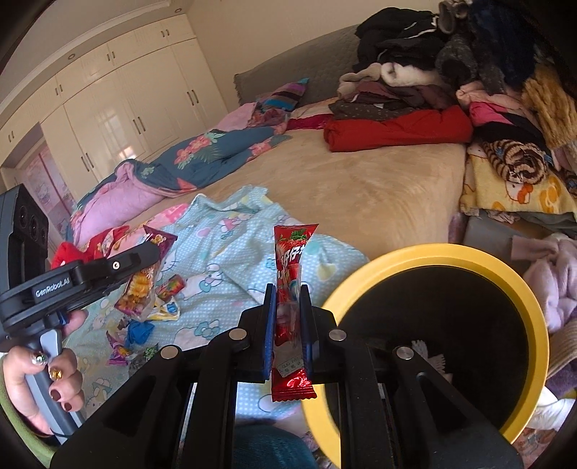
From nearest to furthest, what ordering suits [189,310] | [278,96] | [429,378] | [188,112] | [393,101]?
[429,378], [189,310], [393,101], [278,96], [188,112]

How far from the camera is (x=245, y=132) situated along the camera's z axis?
1.012m

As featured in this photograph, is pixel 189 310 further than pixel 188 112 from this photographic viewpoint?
No

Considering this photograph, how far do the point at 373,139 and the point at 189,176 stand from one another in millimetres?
769

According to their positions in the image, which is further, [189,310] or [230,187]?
[230,187]

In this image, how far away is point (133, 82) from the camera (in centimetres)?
174.0

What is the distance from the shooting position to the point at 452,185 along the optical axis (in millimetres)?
470

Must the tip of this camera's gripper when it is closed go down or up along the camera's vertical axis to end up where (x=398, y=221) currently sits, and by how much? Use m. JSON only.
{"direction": "up", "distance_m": 0.065}

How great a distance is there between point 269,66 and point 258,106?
1.672 ft

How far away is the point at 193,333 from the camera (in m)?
0.284

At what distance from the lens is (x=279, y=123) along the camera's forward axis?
3.928 feet

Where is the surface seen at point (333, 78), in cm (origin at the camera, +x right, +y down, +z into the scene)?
(30.3, -104.7, 116.8)

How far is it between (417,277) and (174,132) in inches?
119.71

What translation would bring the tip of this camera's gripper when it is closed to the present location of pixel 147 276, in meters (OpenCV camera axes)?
(-0.111, -0.005, 0.018)

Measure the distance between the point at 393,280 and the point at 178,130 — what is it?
3.032 metres

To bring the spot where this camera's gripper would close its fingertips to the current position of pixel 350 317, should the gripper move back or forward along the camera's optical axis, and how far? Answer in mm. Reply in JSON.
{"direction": "forward", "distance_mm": 100}

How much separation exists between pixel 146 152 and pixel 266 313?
299.2cm

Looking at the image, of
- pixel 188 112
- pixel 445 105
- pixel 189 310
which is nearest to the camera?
pixel 189 310

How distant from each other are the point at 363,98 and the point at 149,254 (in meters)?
0.794

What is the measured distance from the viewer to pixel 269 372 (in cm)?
6.9

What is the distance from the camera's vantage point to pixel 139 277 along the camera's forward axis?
0.478 feet

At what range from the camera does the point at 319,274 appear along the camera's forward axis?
0.959 ft

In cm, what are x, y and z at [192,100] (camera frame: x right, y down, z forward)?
(-126.6, -183.4, 236.0)

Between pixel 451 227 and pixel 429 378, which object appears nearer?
pixel 429 378

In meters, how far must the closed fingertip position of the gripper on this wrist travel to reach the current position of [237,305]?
0.196

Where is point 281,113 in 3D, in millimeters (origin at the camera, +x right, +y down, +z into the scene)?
(-36, -740, 1183)

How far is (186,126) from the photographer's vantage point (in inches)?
96.81
